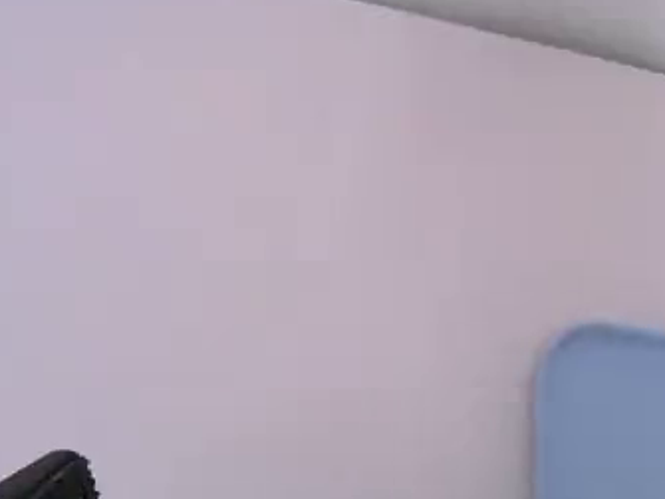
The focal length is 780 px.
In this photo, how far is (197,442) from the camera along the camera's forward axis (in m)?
0.326

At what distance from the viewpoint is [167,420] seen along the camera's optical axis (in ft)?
1.079

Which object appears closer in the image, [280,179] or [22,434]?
[22,434]

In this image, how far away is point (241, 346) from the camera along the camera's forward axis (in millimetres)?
348

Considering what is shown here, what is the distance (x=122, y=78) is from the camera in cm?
40.7

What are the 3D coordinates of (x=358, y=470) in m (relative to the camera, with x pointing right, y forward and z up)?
(0.011, 0.329, -0.091)

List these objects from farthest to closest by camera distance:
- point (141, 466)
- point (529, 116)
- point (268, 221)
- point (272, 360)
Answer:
point (529, 116) → point (268, 221) → point (272, 360) → point (141, 466)

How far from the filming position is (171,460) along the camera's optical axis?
322 millimetres

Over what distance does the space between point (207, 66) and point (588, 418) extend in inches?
10.32

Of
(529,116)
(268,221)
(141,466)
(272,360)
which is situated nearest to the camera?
(141,466)

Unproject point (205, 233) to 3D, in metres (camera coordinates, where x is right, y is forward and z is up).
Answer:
(-0.058, 0.372, 0.008)

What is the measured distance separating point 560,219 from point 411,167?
84 mm

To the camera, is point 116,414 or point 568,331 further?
point 568,331

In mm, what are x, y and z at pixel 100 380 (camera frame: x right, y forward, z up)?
(-93, 333, -53)

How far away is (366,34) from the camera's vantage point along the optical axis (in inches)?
17.60

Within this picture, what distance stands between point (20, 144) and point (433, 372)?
0.220m

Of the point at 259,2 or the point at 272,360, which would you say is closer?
the point at 272,360

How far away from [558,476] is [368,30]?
26.5 centimetres

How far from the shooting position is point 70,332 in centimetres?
34.1

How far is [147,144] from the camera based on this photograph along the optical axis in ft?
1.280

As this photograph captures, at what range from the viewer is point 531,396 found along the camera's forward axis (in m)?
0.354

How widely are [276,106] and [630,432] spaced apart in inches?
9.40

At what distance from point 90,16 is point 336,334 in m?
0.218
